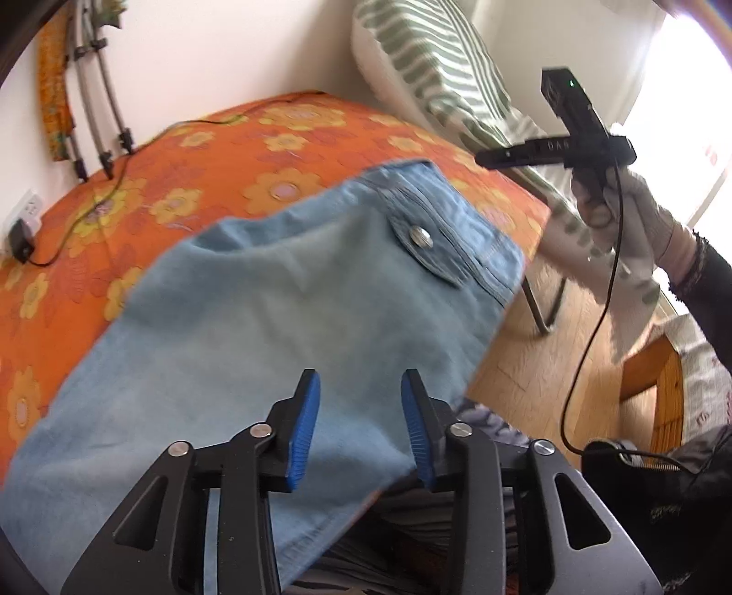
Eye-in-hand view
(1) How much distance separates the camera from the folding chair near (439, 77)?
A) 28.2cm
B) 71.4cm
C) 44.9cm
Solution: C
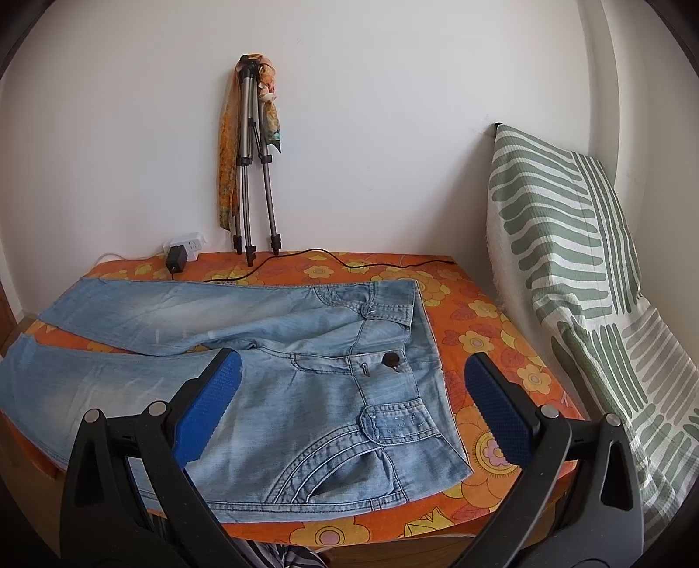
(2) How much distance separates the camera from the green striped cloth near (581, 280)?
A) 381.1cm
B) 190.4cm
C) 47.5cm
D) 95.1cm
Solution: C
